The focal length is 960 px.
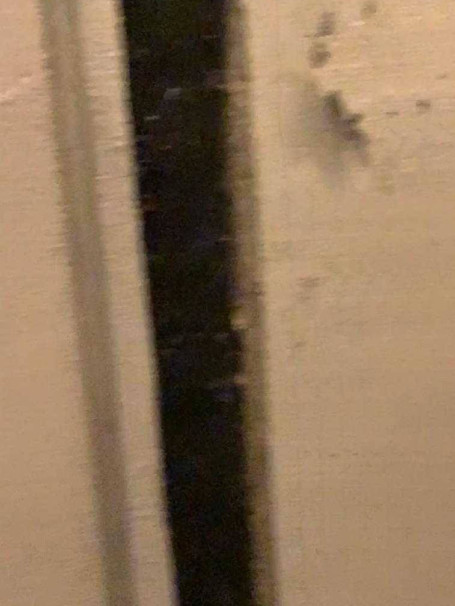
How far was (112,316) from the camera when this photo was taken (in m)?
0.97

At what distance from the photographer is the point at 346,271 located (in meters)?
1.06

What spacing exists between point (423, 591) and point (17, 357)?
654mm

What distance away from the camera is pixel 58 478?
1.01 meters

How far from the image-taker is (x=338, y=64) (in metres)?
0.97

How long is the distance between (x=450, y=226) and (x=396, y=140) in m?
0.13

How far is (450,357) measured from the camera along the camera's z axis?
3.81ft

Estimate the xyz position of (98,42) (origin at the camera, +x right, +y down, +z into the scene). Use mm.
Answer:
(-120, -244, 894)

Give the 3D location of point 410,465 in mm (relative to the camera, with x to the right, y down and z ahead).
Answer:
(225, 200, 1188)

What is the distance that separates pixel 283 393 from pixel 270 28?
0.40 m

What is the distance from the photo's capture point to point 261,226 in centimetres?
101

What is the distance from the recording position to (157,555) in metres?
1.11

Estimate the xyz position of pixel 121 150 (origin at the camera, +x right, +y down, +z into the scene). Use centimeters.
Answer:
(-10, -15, 93)

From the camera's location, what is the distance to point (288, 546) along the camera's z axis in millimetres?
1163

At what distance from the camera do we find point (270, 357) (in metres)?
1.07
